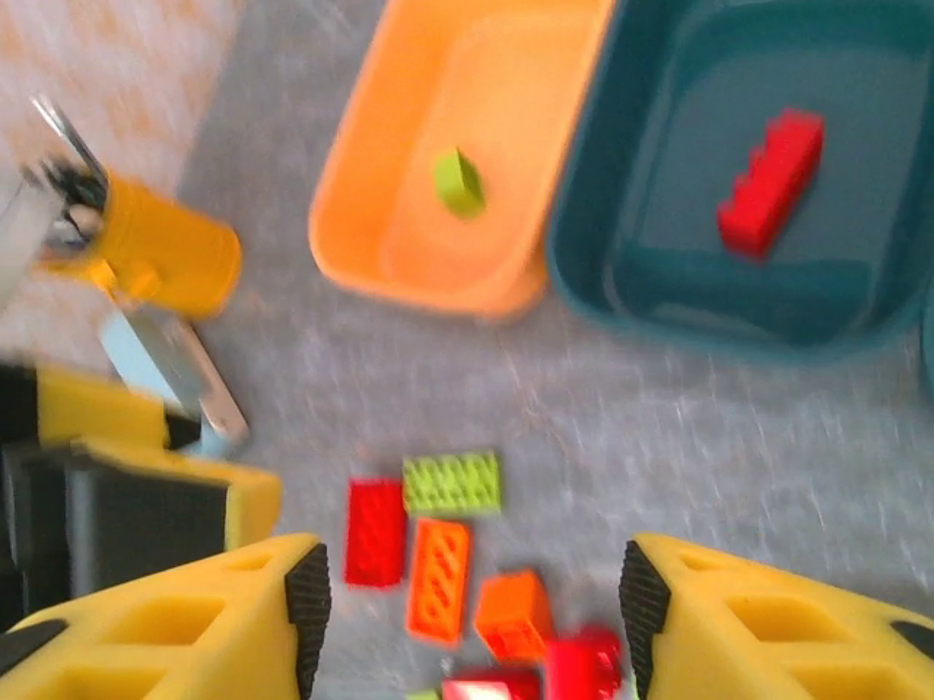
- Suppose you stand behind the camera facing the same way. Which shoulder, left or right, is the long red lego located at (766, 193) closer to?
(A) left (B) right
- (B)
- If the arm slides the orange curved lego located at (442, 543) to the left in the image, does that move it away from or toward the long red lego located at (766, 193)?
(A) away from (B) toward
- (A)
- If this image were a map with north pointing down, which of the long red lego located at (766, 193) or the square green brick located at (442, 484) would lie further north?
(A) the square green brick (B) the long red lego
- (A)
